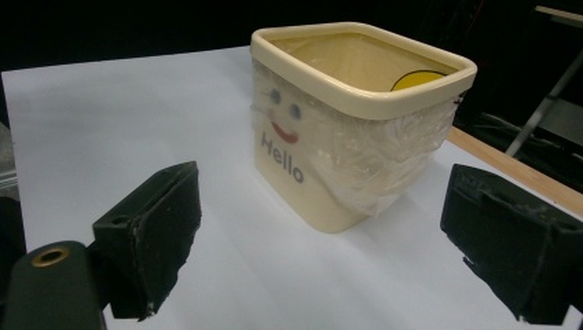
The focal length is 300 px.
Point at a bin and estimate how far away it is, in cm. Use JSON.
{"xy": [351, 117], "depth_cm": 20.0}
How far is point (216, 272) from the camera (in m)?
0.242
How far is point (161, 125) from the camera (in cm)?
38.9
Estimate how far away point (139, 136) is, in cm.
36.5
